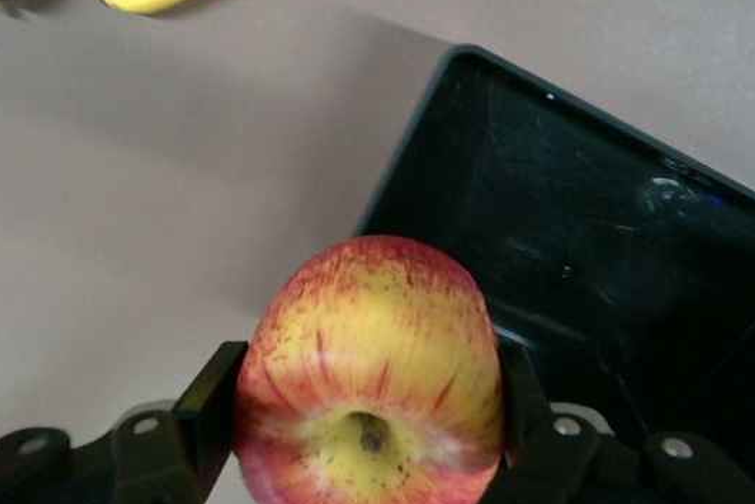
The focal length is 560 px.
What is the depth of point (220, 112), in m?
0.392
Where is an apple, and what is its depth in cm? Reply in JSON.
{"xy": [368, 403], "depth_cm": 12.4}
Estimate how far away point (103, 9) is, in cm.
37.5
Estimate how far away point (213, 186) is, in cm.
41.1
